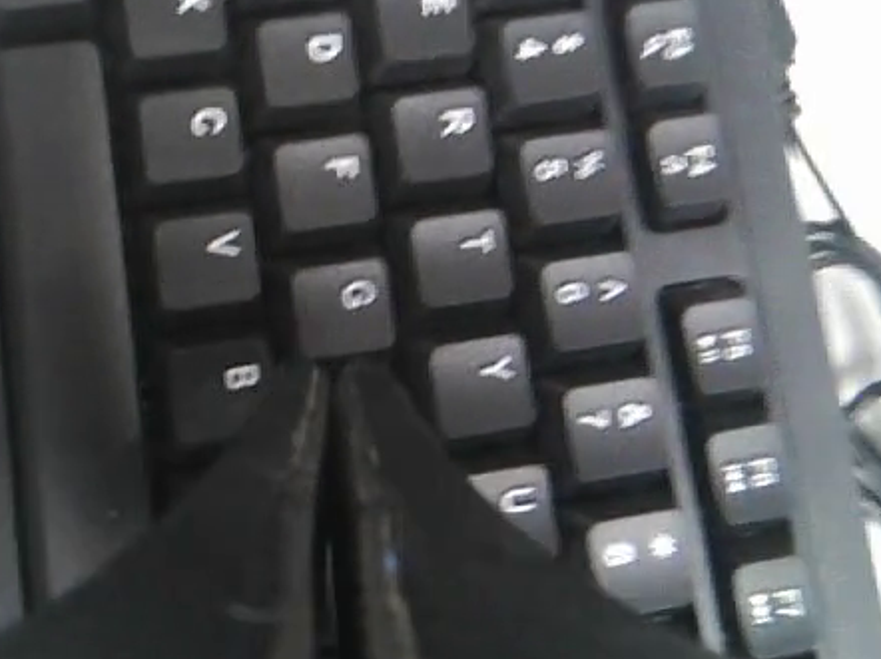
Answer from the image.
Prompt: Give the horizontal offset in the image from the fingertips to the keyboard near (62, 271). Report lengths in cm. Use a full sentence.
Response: Relative to the jaws, the side-to-side position of the keyboard near (62, 271) is 3.8 cm left.

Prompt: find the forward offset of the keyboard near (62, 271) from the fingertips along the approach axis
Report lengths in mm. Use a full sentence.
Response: For the fingertips to be even with the keyboard near (62, 271), the arm must advance 29 mm.

